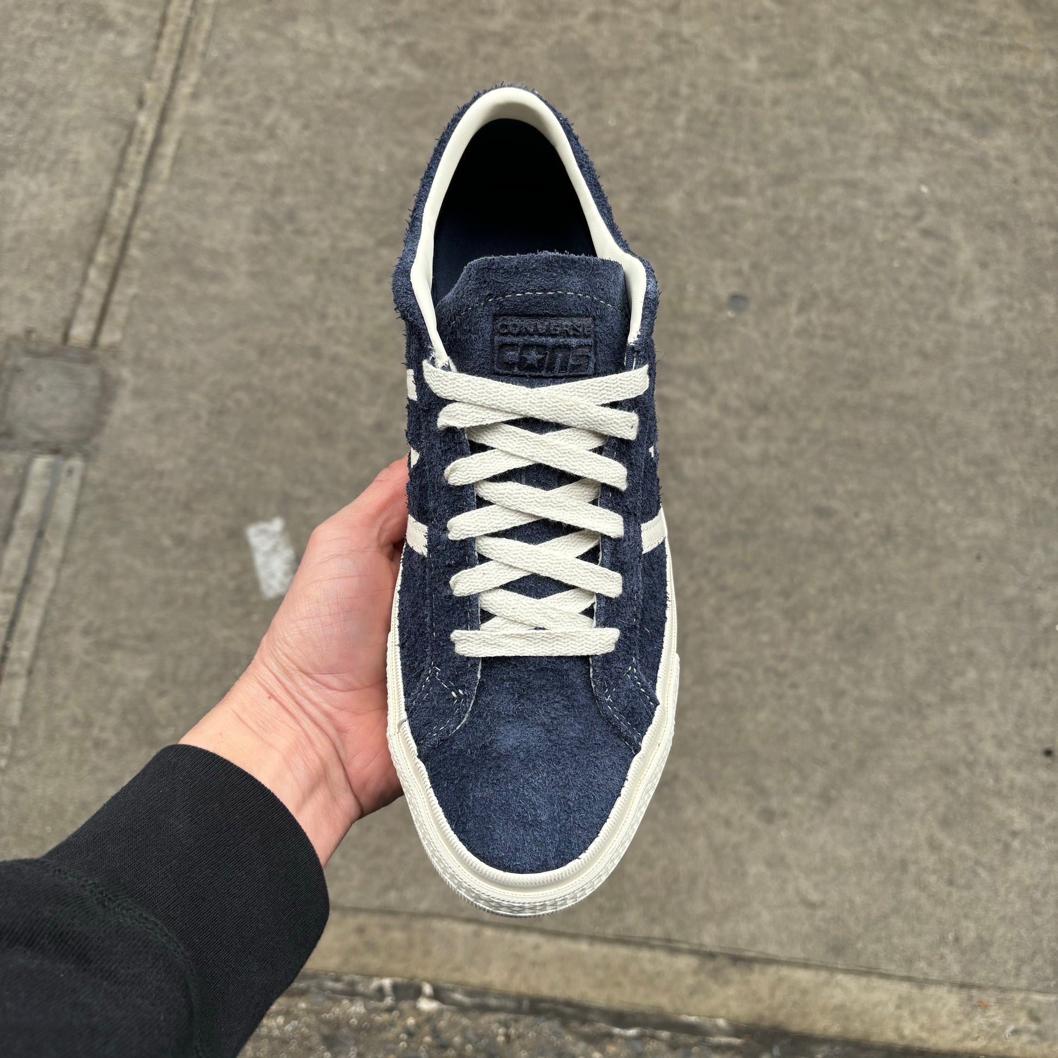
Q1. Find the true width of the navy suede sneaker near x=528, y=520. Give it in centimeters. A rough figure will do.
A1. 9 centimeters

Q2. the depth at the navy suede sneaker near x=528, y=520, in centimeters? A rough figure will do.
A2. 35 centimeters

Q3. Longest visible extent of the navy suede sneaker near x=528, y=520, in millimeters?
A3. 285 millimeters

